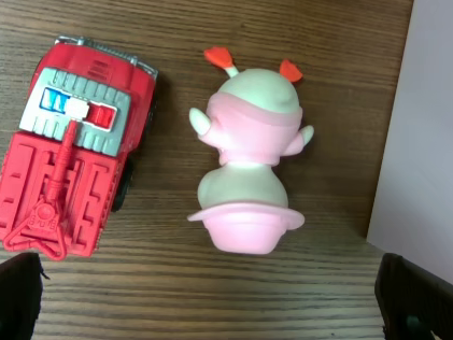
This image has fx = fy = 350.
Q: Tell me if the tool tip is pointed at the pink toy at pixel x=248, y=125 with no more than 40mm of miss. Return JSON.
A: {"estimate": true}
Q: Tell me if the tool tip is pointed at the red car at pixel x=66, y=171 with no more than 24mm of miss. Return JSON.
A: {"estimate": false}
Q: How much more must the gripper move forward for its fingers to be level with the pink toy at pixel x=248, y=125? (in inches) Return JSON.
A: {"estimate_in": 4.0}
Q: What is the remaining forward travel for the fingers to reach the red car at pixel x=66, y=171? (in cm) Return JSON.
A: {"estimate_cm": 5.4}
